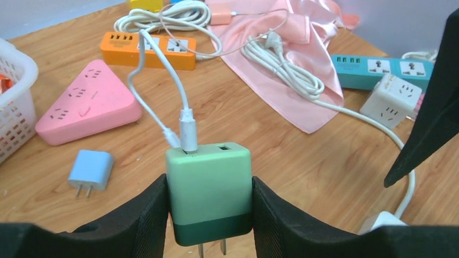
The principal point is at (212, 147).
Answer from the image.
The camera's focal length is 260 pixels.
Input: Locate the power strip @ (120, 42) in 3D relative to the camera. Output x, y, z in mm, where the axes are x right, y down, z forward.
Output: -156, -177, 437
